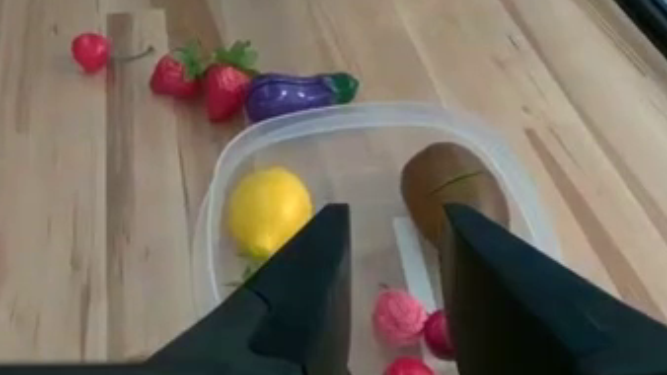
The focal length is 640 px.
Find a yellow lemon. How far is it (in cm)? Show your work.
Location: (267, 206)
Edges: (235, 239), (297, 178)
Size in the image = sqrt((297 - 235)^2 + (239 - 178)^2) = 87 px
Actual size ≈ 4.5 cm
Depth = focal length * actual size / size in the image = 640 * 4.5 / 87 = 33.1 cm
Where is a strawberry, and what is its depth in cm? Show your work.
Location: (227, 77)
Edges: (230, 48), (230, 117)
Size in the image = 117 - 48 = 69 px
Actual size ≈ 4.7 cm
Depth = focal length * actual size / size in the image = 640 * 4.7 / 69 = 43.6 cm
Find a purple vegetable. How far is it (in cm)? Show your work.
Location: (281, 91)
Edges: (247, 100), (353, 77)
Size in the image = sqrt((353 - 247)^2 + (100 - 77)^2) = 108 px
Actual size ≈ 7.5 cm
Depth = focal length * actual size / size in the image = 640 * 7.5 / 108 = 44.4 cm
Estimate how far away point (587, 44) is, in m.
0.50
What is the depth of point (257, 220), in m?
0.33
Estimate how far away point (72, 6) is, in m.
0.50
